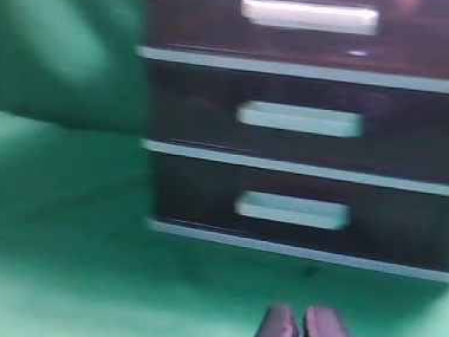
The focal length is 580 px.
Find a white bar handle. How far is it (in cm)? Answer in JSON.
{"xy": [308, 18], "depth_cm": 44.2}
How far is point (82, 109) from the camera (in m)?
0.770
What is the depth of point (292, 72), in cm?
46.3
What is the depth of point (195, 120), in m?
0.503
